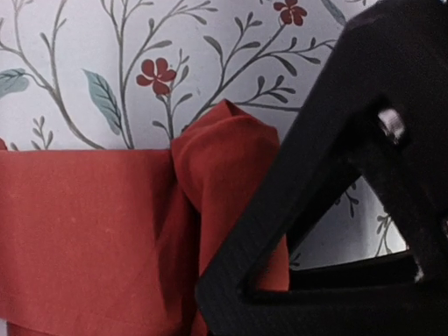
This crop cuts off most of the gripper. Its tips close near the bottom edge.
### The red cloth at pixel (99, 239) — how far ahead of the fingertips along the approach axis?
~0.4 inches

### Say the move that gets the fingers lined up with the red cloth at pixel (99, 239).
2.0 inches left, then 1.2 inches up

